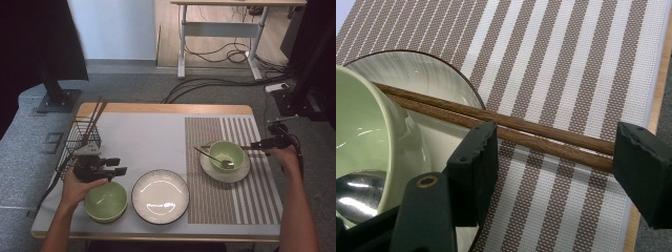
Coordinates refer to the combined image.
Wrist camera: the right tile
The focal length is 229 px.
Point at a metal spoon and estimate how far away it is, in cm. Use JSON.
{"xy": [351, 193], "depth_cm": 13.9}
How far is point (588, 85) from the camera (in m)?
0.172
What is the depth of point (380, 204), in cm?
9.7
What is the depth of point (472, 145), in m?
0.080
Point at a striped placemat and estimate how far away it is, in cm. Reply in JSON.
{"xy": [566, 47], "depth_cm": 18.3}
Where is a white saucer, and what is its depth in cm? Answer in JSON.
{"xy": [438, 79], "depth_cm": 17.6}
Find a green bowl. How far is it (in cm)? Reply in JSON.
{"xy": [351, 121], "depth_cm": 16.4}
